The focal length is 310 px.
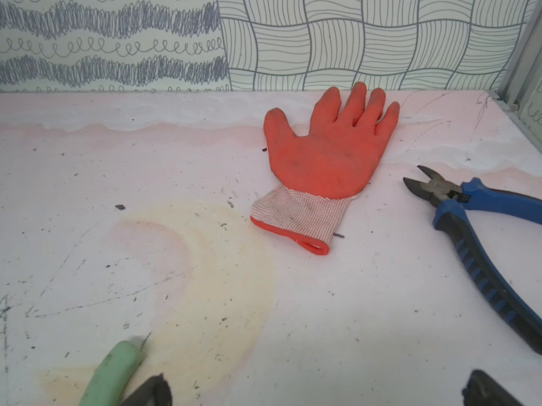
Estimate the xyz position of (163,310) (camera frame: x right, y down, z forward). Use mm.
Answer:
(-67, 64, 203)

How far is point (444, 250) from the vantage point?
21.2 centimetres

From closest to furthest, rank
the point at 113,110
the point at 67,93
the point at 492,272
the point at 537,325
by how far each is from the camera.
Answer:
the point at 537,325, the point at 492,272, the point at 113,110, the point at 67,93

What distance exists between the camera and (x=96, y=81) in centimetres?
44.7

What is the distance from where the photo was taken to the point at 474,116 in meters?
0.333

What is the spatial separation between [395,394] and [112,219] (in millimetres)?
237

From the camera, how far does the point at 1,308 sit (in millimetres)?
216

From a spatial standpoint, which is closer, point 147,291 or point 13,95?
point 147,291

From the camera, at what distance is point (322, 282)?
8.05 inches

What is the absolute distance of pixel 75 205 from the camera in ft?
0.912

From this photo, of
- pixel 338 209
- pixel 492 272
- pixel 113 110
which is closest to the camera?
pixel 492 272

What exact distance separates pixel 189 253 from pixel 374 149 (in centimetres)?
18.6

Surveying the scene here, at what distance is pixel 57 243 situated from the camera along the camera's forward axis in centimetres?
25.0

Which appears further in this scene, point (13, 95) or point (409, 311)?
point (13, 95)

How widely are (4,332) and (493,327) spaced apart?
0.978 feet

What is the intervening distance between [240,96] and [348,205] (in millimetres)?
213

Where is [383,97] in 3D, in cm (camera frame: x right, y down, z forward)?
(12.8, -11.0, 33.5)

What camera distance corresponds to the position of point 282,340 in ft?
0.594

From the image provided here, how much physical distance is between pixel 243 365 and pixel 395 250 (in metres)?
0.129

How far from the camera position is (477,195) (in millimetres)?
227

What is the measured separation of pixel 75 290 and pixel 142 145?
15.7 cm

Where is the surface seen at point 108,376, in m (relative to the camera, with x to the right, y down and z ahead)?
(-0.083, 0.085, 0.168)

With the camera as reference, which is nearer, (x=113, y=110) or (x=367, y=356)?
(x=367, y=356)
